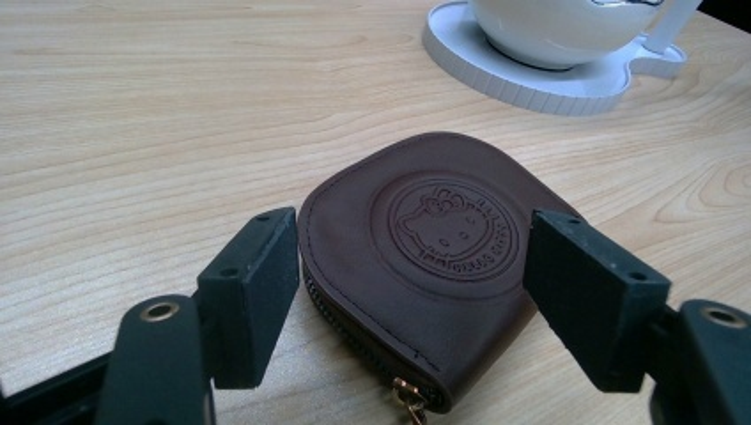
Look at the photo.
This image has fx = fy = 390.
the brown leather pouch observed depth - 0.141 m
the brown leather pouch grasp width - 0.086 m
